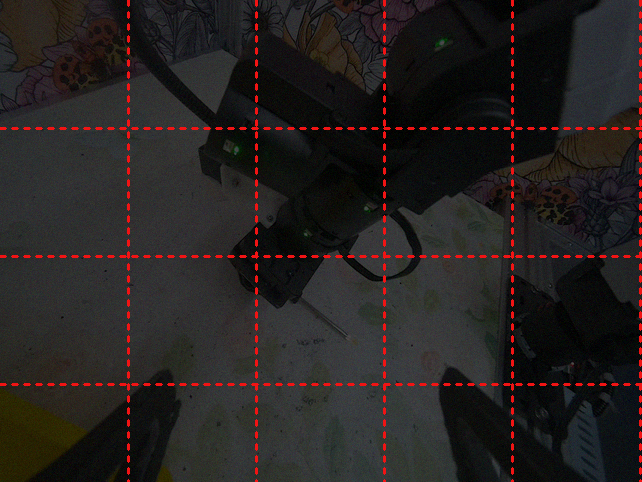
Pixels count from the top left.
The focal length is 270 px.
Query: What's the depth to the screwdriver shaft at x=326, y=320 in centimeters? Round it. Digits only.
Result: 32
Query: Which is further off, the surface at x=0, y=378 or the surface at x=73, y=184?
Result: surface at x=73, y=184
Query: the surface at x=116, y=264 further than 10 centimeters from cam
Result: Yes
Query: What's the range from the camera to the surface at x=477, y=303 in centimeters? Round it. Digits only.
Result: 40
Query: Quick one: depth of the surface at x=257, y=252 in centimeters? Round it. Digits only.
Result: 23
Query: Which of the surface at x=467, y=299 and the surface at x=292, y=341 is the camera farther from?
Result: surface at x=467, y=299
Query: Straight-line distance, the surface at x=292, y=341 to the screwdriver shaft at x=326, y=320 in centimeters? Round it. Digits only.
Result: 5
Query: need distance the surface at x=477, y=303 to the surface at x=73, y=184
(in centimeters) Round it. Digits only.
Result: 56
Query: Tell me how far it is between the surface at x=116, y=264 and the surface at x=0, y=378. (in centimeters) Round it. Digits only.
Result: 12
